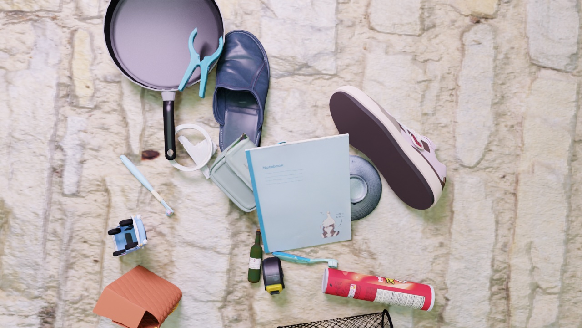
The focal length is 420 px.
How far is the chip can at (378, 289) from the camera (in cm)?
83.2
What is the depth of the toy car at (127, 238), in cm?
78.0
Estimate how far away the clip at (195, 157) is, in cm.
82.9
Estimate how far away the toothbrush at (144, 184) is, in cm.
83.7
